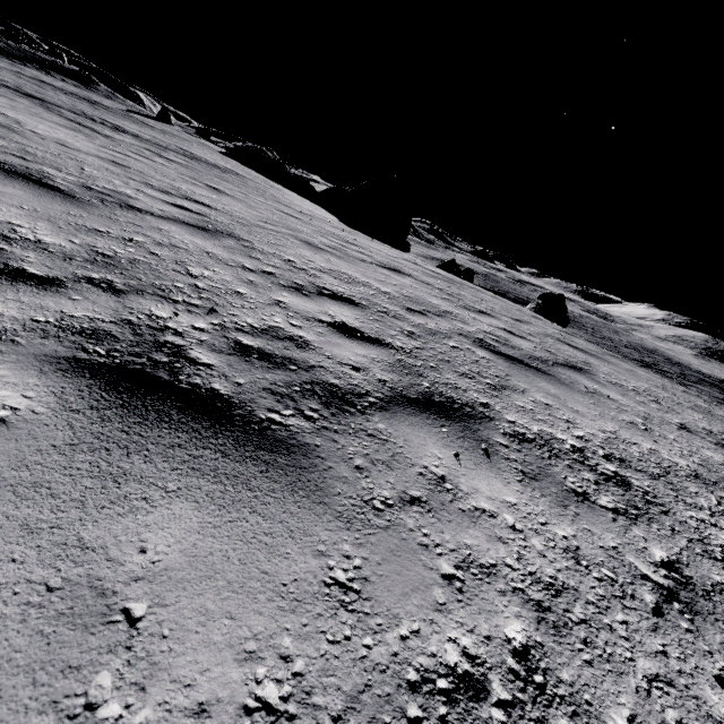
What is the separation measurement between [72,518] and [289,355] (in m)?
1.56

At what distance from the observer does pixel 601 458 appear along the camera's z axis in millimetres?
2861

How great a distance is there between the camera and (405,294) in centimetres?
598

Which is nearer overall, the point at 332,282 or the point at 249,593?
the point at 249,593

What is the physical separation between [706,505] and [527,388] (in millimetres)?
1600

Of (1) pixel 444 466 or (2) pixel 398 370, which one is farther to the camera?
(2) pixel 398 370

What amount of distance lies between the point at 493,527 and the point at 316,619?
38.6 inches

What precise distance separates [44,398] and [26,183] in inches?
151

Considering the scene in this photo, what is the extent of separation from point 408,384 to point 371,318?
141 cm

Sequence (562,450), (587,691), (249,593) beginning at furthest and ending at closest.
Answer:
(562,450)
(587,691)
(249,593)

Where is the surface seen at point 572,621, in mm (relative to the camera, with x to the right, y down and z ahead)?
(800, 985, 1373)

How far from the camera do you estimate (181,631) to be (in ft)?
2.97

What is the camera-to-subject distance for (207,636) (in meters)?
0.92

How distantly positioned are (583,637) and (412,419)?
1.28m

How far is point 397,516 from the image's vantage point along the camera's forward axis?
1.53 meters

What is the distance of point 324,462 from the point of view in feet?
5.45

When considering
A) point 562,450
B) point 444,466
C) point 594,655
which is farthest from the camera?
point 562,450

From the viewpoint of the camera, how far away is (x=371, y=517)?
1470mm

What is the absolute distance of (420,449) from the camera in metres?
2.04

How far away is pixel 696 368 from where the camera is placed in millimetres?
58094

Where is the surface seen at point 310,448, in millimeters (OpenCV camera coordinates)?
(-243, 409, 1710)

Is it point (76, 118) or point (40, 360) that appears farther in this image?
point (76, 118)

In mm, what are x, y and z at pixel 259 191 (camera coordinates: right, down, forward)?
(-4001, -6654, 14148)
